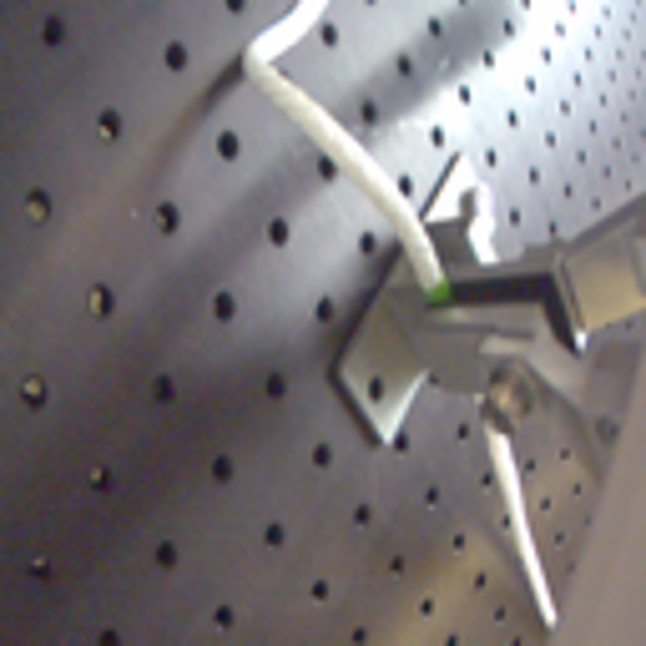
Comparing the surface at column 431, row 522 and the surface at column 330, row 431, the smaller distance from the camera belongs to the surface at column 330, row 431.
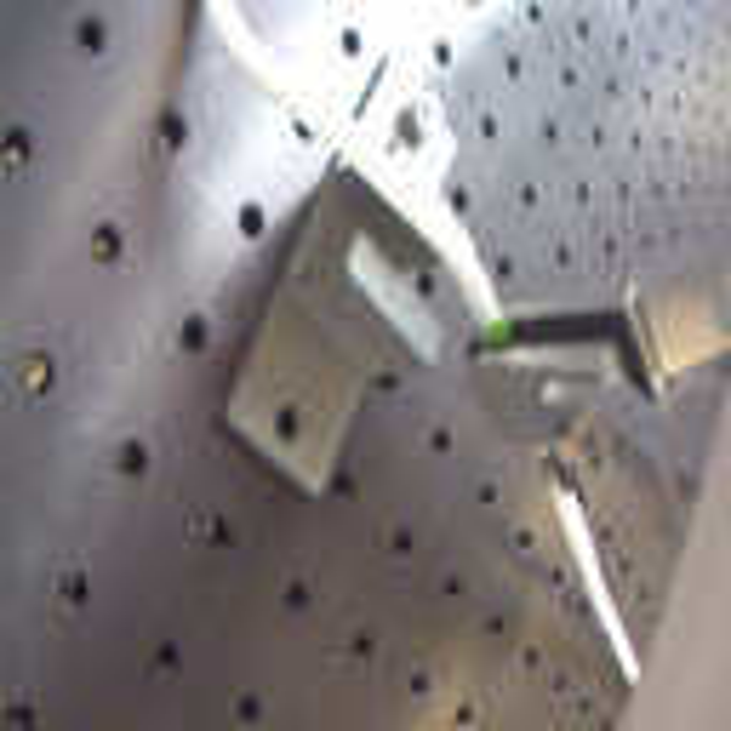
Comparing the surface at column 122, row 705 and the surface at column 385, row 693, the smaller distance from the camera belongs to the surface at column 122, row 705.
